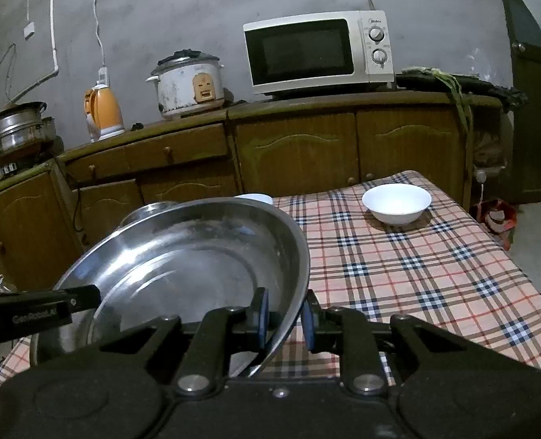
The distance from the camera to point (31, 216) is 39.0 inches.
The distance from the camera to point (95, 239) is 46.1 inches.
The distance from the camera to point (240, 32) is 47.3 inches.
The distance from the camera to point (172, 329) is 3.2 inches.
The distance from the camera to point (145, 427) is 1.6 inches.
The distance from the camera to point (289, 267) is 6.6 inches.
